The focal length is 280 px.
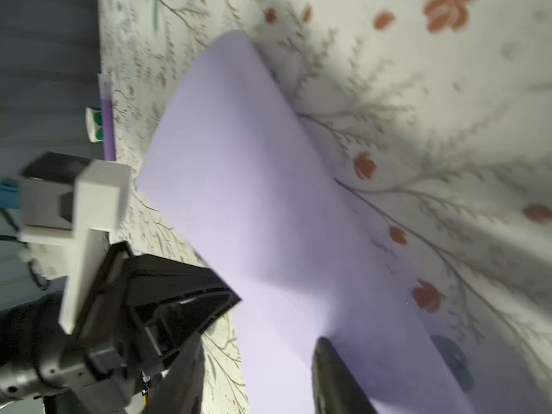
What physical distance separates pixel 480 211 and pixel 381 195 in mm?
34

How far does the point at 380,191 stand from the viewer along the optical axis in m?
0.122

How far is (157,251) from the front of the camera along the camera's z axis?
362 mm

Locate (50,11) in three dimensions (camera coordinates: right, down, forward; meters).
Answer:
(-0.352, -0.285, 0.402)

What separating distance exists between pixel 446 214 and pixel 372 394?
6.8 cm

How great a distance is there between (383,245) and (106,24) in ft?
1.537

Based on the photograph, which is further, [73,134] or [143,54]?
[73,134]

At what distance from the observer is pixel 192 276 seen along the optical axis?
0.187 meters

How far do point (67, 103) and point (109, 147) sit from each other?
5.70 inches

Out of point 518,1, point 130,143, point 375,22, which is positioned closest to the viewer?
point 518,1

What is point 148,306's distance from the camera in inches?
6.53

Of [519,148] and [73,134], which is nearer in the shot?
[519,148]

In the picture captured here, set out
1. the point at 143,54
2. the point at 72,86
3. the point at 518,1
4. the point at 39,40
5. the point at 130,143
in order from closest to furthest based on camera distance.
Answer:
the point at 518,1 < the point at 143,54 < the point at 130,143 < the point at 39,40 < the point at 72,86

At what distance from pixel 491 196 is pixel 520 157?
0.013 m

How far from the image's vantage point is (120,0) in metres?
0.324

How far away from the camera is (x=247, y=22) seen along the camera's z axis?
6.52 inches

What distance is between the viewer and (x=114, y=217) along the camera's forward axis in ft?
0.458

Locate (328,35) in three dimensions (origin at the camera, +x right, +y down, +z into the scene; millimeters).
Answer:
(24, -74, 127)

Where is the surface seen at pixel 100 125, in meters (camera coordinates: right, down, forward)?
(-0.283, -0.123, 0.430)

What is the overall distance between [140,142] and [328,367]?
34.8cm

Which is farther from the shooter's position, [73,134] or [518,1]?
[73,134]

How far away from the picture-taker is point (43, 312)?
0.169 m

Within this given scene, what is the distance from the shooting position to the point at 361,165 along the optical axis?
0.126 metres
